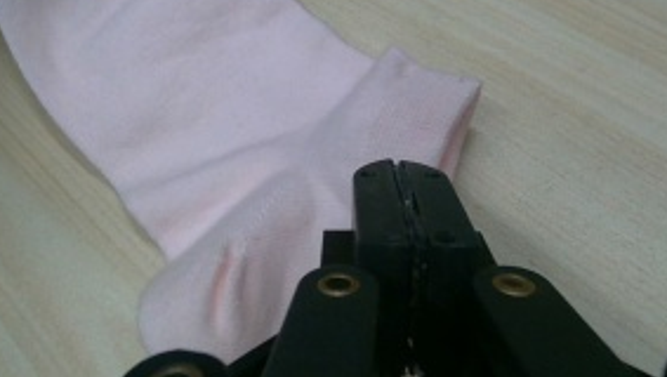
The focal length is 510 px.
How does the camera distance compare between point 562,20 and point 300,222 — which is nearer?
point 300,222

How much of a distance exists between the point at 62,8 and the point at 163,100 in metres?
0.052

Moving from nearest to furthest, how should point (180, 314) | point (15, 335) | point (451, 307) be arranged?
1. point (451, 307)
2. point (180, 314)
3. point (15, 335)

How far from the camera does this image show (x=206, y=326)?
100 millimetres

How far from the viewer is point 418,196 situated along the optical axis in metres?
0.087

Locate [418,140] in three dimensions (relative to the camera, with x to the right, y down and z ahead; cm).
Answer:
(1.8, -1.0, 10.9)

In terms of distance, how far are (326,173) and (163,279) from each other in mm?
42

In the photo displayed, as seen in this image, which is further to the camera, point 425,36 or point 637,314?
point 425,36

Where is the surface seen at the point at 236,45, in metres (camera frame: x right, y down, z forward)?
(-0.030, -0.045, 0.160)

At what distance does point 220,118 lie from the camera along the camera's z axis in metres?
0.148

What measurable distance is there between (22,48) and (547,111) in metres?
0.163

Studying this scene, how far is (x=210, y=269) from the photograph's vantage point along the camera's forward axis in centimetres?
10.2

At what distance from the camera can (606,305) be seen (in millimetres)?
117

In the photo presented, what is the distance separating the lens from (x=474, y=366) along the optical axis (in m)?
0.072

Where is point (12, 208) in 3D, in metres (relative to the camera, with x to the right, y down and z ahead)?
(-0.097, 0.006, 0.159)

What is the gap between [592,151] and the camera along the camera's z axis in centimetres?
13.0

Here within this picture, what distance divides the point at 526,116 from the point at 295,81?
0.216ft

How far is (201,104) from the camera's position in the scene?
15.2 cm

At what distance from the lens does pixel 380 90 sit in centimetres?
11.6

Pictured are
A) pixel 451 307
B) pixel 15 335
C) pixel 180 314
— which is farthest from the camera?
pixel 15 335

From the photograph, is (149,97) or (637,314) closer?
(637,314)

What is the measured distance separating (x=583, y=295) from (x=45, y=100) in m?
0.164

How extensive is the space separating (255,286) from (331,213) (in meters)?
0.021
